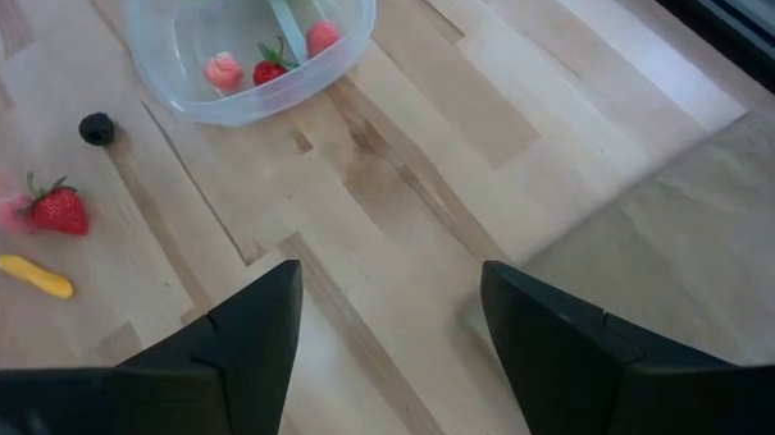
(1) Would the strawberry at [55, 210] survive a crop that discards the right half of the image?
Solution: yes
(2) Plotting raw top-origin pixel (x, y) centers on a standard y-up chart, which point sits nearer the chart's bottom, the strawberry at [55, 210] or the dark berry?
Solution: the dark berry
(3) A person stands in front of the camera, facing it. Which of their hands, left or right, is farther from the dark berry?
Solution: left
